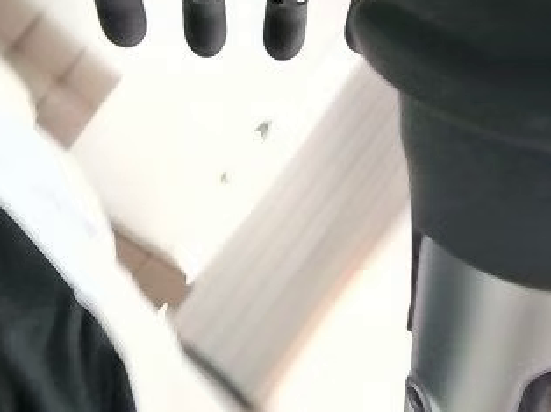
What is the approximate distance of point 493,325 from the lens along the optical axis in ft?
0.25

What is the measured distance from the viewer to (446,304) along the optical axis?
0.08 meters

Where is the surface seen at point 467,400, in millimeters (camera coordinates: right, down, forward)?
(28, 29, 86)

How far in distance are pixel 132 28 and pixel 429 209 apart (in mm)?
118

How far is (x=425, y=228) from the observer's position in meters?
0.08

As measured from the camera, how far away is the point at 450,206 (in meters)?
0.07

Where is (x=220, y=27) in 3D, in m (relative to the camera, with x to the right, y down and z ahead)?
(-0.018, -0.061, 0.179)

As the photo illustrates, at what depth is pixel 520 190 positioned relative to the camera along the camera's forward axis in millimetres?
63

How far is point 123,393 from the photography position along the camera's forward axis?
240 millimetres

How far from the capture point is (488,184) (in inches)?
2.55

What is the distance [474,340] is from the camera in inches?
3.13

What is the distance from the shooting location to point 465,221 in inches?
2.75

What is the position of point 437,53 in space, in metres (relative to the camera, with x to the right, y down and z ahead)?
(0.018, -0.017, 0.061)
